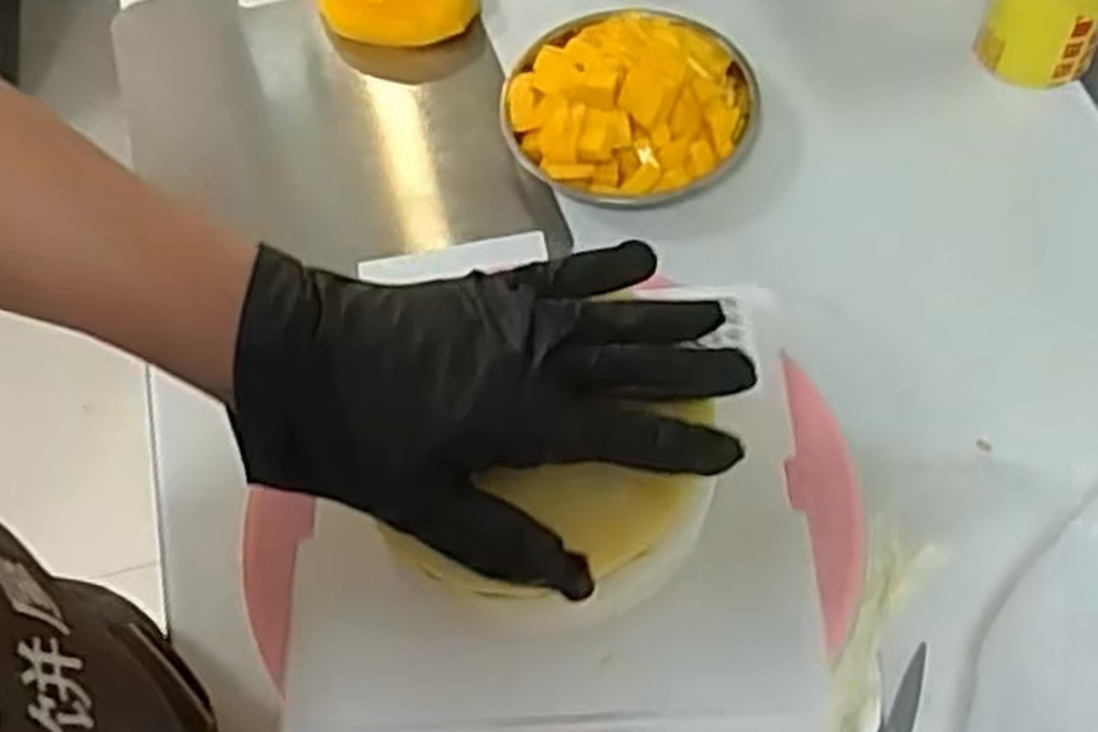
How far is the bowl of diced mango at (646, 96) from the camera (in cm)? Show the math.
Edges: (501, 108), (757, 108)
Actual size ≈ 19.0 cm
Size in pixels = 757 − 501 = 256 px
Focal length ≈ 1040 px
Depth = focal length × actual size / size in pixels = 1040 × 19.0 / 256 = 77.2 cm
